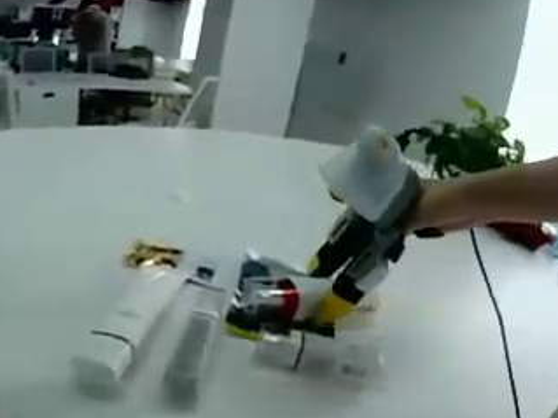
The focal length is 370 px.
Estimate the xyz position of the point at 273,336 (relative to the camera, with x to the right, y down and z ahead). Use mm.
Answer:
(-3, 118, 331)

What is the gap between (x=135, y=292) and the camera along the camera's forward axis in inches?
13.67

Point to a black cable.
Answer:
(504,348)

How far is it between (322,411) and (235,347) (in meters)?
0.104

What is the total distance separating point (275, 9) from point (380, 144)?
2.936m

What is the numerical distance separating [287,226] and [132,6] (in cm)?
629.2

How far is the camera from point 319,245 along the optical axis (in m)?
0.582

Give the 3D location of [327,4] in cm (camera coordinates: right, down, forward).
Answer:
(60.1, -227.5, 364.8)

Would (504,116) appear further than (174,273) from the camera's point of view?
Yes

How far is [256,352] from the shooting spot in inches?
13.07

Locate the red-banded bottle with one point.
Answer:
(273, 296)

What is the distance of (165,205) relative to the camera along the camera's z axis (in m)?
0.590

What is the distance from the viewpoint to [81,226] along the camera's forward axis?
1.540 feet

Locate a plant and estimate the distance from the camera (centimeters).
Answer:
(466, 139), 100.8 centimeters

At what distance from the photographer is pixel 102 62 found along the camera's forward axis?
333.3cm

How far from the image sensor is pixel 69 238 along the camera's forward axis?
17.07 inches

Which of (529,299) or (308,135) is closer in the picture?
(529,299)

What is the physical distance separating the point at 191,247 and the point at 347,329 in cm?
23.0

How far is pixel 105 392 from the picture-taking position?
0.242 metres

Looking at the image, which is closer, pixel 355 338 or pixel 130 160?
pixel 355 338
